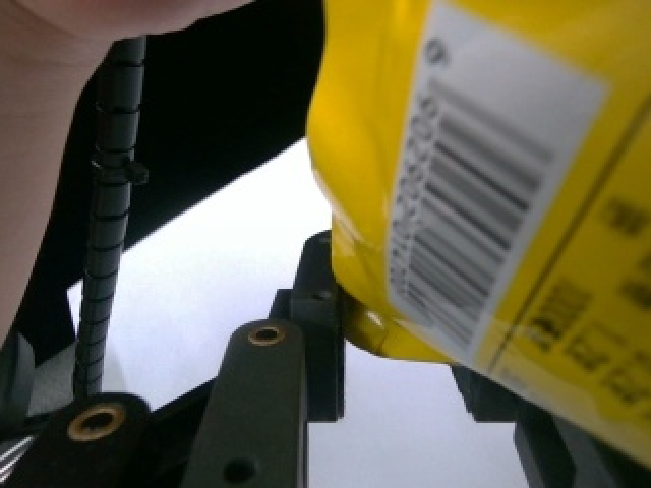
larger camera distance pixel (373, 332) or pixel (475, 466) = pixel (475, 466)
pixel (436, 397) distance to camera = 22 cm
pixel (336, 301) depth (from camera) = 8 cm
